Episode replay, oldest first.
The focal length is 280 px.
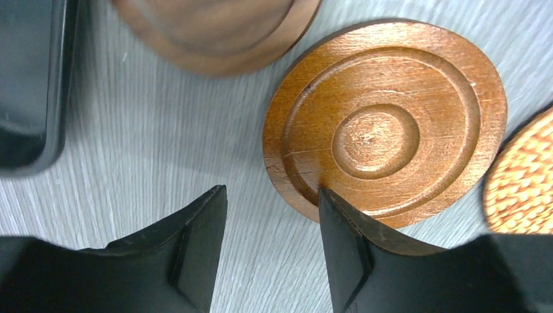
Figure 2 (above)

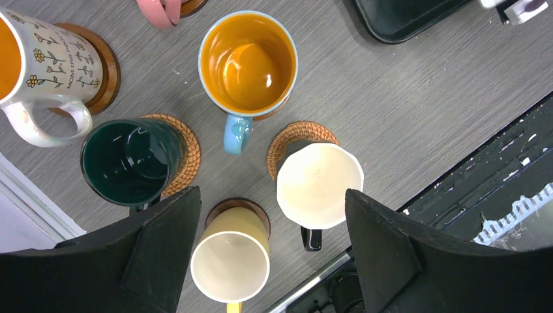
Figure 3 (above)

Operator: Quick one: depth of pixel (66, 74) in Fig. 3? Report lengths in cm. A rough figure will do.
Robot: 27
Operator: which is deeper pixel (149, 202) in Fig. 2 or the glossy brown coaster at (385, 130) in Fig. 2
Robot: pixel (149, 202) in Fig. 2
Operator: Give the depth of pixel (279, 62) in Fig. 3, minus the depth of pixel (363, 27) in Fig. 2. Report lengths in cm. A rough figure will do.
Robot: 22
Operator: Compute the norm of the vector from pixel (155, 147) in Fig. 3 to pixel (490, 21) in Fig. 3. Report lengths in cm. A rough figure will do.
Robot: 46
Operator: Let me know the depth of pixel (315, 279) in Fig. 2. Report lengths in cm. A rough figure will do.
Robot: 20
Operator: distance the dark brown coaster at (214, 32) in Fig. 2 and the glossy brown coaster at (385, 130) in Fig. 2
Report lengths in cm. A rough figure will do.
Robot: 9
